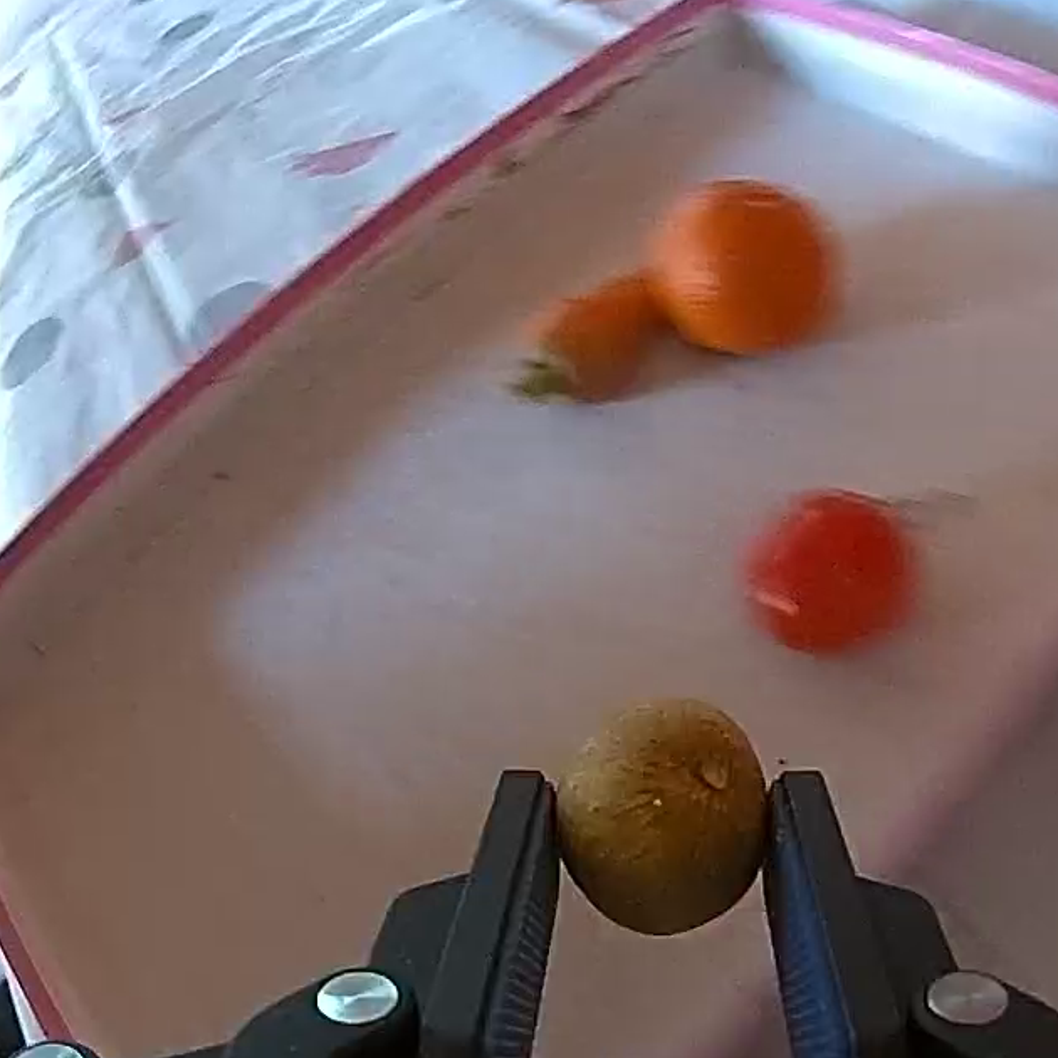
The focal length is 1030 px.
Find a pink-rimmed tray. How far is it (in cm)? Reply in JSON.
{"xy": [237, 691], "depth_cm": 21.2}
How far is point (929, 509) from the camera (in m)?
0.202
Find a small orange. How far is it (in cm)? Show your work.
Position in the image: (741, 251)
Opposite edges: (650, 267), (835, 267)
Size in pixels = 835 - 650 = 185 px
Actual size ≈ 4.0 cm
Distance = focal length × actual size / size in pixels = 1030 × 4.0 / 185 = 22.3 cm
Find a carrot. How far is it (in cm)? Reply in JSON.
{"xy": [591, 343], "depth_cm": 22.3}
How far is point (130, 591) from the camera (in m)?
0.234
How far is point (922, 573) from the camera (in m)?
0.195
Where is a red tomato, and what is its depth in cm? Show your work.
Position in the image: (833, 570)
Opposite edges: (746, 572), (916, 572)
Size in pixels = 916 - 746 = 170 px
Actual size ≈ 3.0 cm
Distance = focal length × actual size / size in pixels = 1030 × 3.0 / 170 = 18.2 cm
